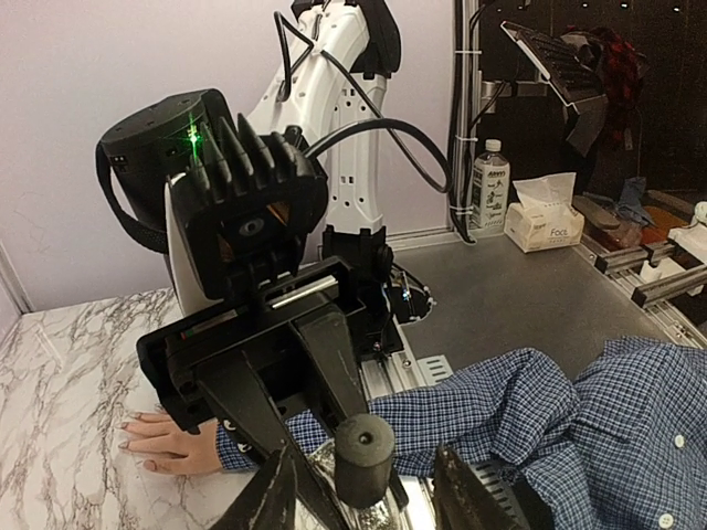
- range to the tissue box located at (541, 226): 25.4 in
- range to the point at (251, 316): 5.5 in
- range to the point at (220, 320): 5.5 in
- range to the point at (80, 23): 16.0 in
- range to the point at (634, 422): 10.2 in
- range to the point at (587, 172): 47.6 in
